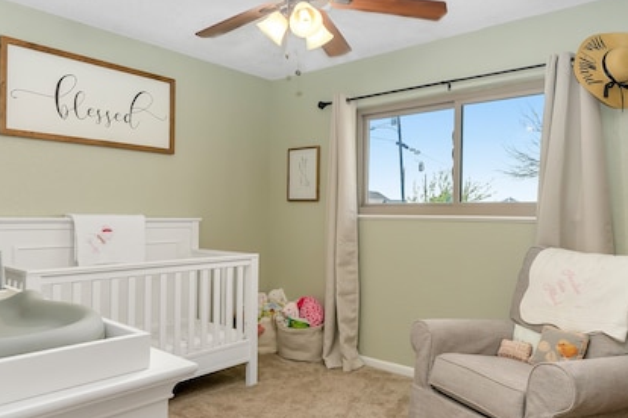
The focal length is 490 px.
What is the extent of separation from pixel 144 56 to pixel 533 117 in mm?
2516

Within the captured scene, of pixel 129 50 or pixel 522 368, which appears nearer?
pixel 522 368

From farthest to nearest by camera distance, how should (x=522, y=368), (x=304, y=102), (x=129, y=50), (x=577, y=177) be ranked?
(x=304, y=102), (x=129, y=50), (x=577, y=177), (x=522, y=368)

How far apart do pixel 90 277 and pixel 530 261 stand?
2.13m

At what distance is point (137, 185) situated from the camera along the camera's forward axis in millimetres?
3255

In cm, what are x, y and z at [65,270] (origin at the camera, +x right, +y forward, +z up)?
(-110, 224, -27)

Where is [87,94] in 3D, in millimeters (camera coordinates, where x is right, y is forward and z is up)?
(-1369, 2991, 697)

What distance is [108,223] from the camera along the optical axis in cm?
295

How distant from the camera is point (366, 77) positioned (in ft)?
11.4

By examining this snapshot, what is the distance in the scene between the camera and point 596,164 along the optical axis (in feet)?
7.78

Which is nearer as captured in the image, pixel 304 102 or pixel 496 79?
pixel 496 79

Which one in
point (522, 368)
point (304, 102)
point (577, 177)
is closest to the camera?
point (522, 368)

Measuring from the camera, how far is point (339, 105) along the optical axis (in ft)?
11.3

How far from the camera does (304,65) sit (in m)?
3.70

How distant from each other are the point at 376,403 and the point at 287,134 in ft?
7.18

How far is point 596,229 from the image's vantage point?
2347mm

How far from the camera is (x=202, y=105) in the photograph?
362 cm

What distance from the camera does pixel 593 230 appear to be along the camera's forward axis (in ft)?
7.72

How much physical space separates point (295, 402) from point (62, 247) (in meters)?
1.58

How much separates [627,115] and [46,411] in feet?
8.85

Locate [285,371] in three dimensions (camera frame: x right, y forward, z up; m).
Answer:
(-0.18, 3.24, -1.06)

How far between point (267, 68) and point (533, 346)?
272cm

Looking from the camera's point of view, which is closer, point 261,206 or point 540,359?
point 540,359
